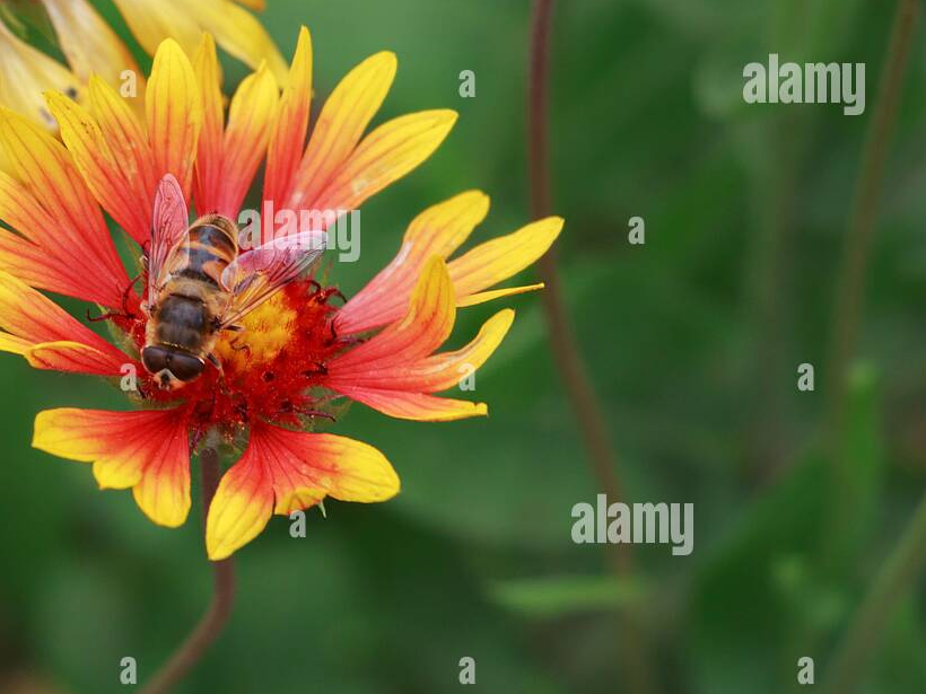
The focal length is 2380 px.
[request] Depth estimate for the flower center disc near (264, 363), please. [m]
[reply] 0.198 metres
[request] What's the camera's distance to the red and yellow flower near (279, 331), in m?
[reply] 0.200 metres
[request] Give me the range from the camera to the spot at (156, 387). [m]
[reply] 0.192 metres
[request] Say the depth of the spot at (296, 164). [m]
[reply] 0.204 metres
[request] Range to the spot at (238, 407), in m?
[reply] 0.195 metres
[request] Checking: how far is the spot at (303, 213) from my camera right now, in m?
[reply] 0.204 metres
